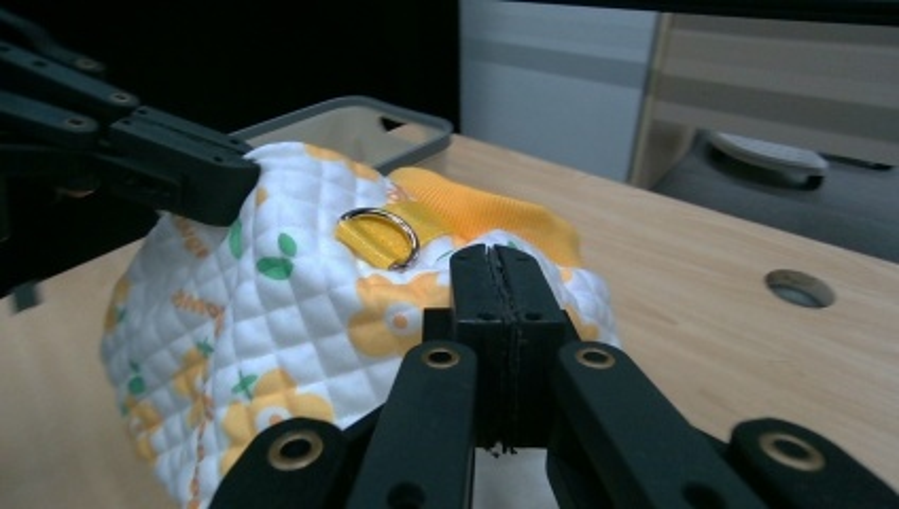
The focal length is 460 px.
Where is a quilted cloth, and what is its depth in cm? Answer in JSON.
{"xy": [263, 329], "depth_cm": 11.4}
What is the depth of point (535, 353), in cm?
8.0
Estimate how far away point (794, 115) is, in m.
1.078
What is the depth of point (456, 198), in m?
0.171
